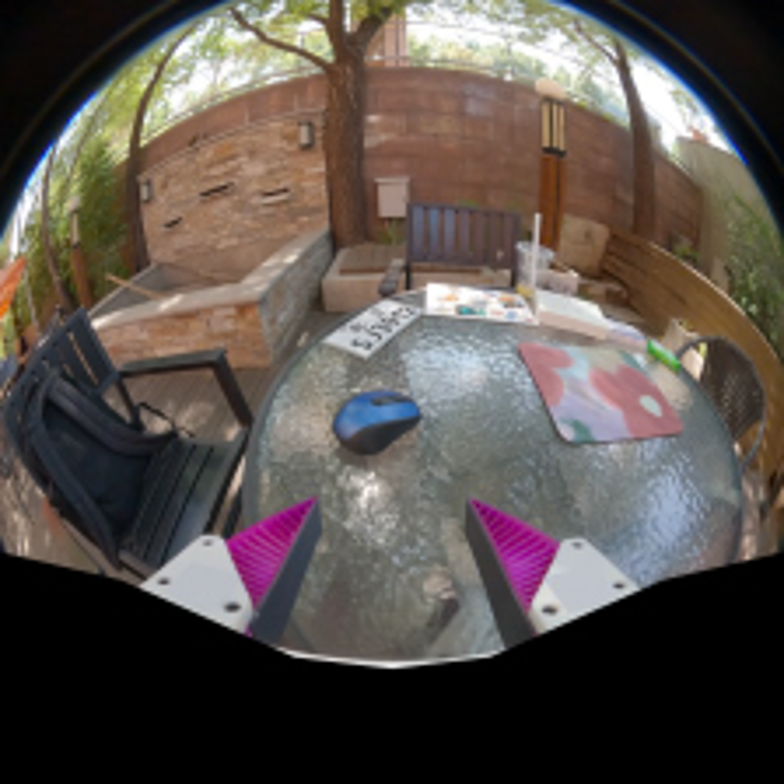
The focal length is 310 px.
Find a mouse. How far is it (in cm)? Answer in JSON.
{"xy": [369, 421], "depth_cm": 28.7}
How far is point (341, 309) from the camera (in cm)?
219.7
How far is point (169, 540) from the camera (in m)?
0.448
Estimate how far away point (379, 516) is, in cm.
24.3
